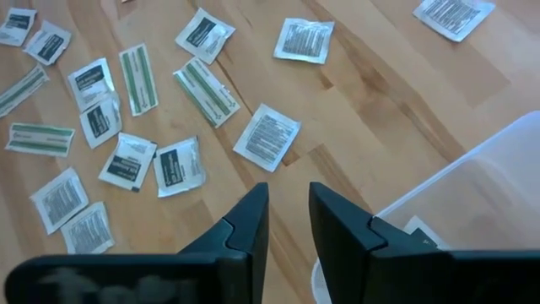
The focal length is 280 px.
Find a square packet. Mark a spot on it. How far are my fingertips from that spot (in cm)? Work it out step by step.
Where the fingertips would meet: pixel (295, 196), depth: about 10.9 cm
Square packet: pixel (266, 138), depth: about 27.8 cm
Forward = object depth - fingertip depth = 27.8 - 10.9 = 16.9 cm
Right of the fingertips: about -1.3 cm
Down from the fingertips: about -3.0 cm
Distance = sqrt(forward^2 + right^2 + down^2) = sqrt(16.9^2 + (-1.3)^2 + (-3.0)^2) = 17.2 cm
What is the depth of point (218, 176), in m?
0.279
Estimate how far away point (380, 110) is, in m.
0.267
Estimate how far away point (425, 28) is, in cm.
27.9
